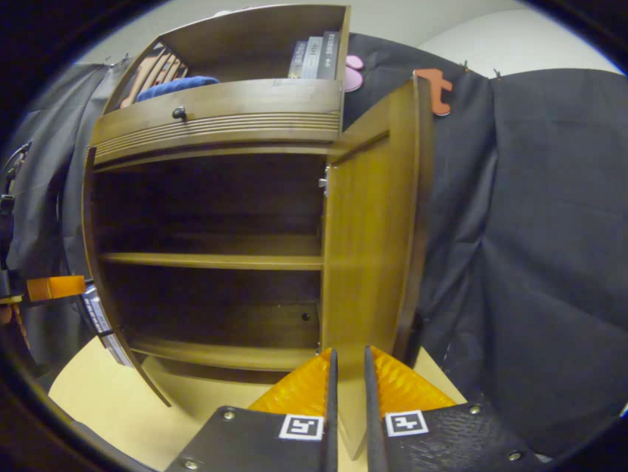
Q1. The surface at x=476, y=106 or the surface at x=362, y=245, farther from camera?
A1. the surface at x=476, y=106

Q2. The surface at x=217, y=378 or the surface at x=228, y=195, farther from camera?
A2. the surface at x=228, y=195

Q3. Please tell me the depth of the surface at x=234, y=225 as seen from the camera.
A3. about 65.4 cm

